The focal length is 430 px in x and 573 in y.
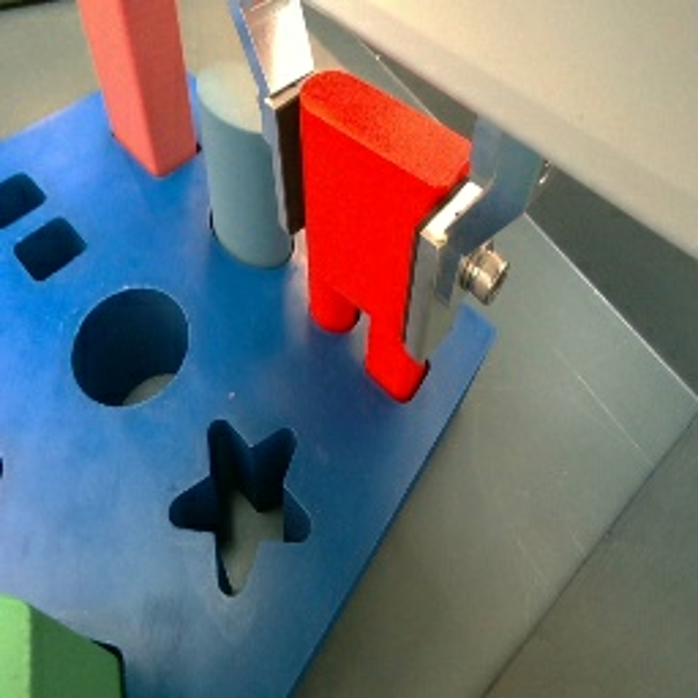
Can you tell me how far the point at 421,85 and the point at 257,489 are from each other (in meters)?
0.291

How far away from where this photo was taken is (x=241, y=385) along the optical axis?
162mm

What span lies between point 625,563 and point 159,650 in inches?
7.30

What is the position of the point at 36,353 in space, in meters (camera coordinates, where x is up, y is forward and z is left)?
(-0.001, 0.158, 0.114)

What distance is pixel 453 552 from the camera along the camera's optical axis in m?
0.193

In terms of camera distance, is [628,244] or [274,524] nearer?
[274,524]

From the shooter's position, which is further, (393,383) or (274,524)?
(274,524)

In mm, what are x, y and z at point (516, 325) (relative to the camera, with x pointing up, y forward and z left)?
(10, 258, -107)

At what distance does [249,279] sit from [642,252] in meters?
0.231

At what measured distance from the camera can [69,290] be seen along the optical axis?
17.3 centimetres

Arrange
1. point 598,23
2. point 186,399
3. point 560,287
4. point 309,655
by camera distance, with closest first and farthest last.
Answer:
point 598,23 → point 309,655 → point 186,399 → point 560,287

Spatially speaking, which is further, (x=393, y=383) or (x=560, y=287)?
(x=560, y=287)

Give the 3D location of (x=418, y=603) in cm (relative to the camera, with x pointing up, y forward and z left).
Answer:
(-8.2, 18.2, -3.3)

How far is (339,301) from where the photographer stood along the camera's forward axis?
167mm

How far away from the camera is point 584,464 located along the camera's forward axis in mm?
220

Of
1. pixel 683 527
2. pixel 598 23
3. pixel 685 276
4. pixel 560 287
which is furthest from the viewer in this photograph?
pixel 560 287

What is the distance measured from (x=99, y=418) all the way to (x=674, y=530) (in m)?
0.237

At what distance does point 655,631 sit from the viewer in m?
0.156

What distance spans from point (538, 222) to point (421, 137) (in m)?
0.217

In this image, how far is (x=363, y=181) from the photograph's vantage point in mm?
123

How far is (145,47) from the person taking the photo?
0.572 feet

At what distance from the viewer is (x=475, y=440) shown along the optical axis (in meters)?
0.220
